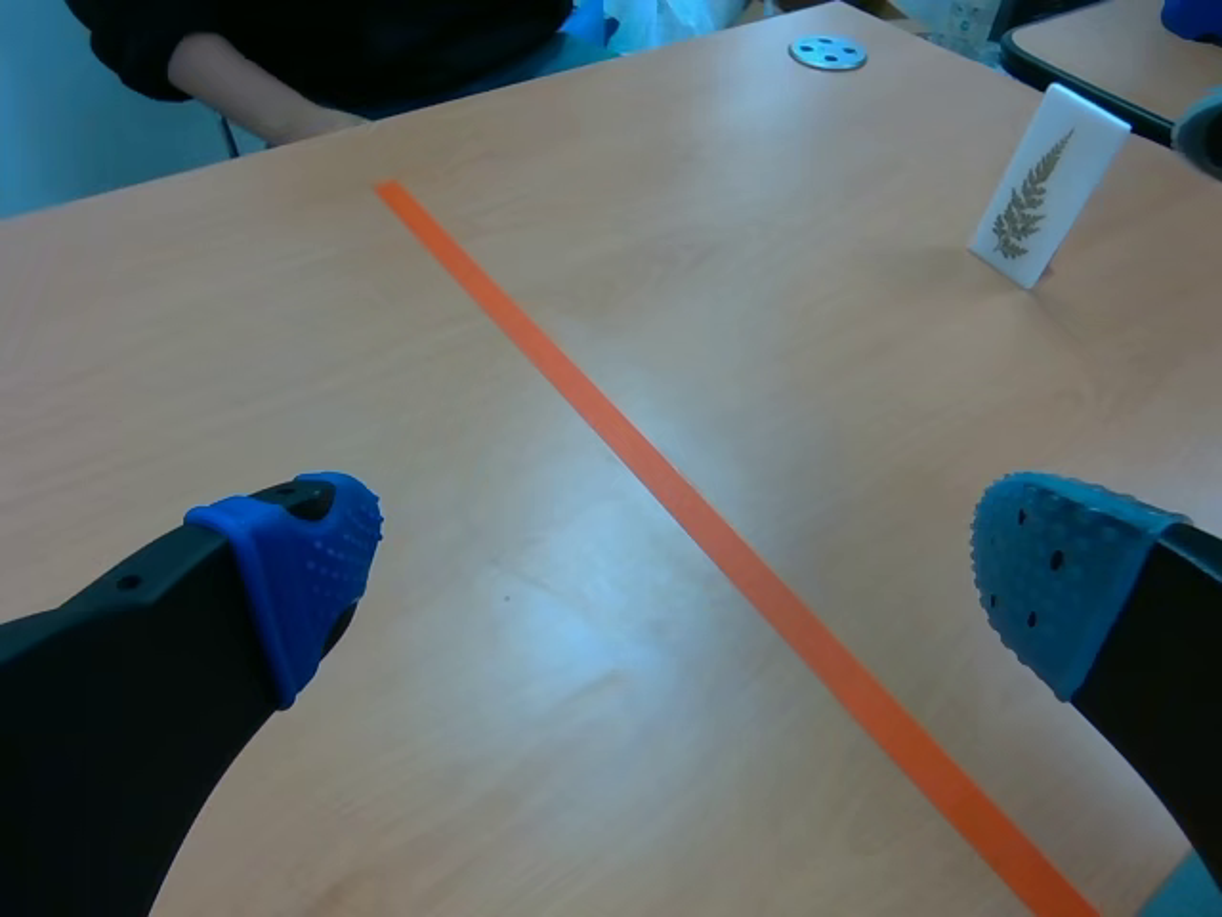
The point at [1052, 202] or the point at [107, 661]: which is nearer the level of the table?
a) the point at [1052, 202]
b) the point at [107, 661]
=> a)
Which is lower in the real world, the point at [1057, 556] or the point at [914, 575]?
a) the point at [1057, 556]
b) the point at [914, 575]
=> b)
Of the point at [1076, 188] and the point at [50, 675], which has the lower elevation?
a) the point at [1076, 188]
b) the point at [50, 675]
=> a)
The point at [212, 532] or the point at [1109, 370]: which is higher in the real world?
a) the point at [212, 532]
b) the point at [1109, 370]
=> a)
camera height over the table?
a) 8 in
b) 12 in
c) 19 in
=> b)
